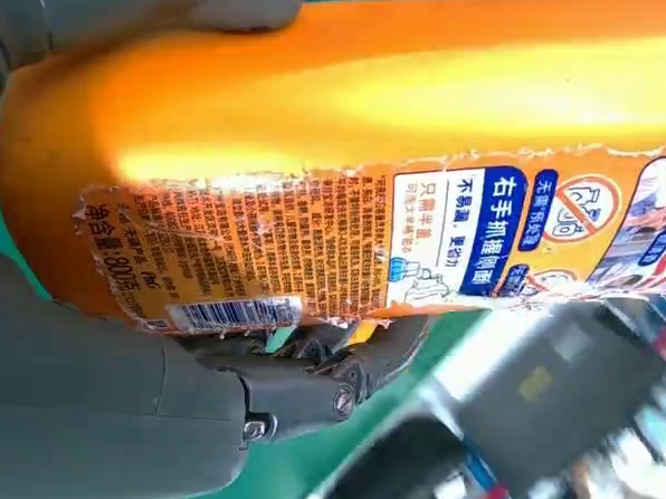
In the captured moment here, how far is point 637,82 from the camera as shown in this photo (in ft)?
0.346

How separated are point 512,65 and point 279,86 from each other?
5.0 cm

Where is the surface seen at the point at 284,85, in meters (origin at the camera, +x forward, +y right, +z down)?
(0.103, -0.011, -0.035)

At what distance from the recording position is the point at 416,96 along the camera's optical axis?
0.104 m

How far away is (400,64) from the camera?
0.104 meters

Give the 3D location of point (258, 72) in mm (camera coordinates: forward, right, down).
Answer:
(103, -16, -38)

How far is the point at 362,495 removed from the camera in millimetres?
853

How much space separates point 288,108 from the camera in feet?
0.340

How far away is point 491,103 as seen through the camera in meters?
0.105

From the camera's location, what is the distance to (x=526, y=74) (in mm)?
105

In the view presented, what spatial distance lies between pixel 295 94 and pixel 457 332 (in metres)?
0.698

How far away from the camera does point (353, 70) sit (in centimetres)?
10.3

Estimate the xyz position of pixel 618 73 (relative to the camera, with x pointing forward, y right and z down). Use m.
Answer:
(0.105, 0.061, -0.038)

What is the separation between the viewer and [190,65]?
0.103 m
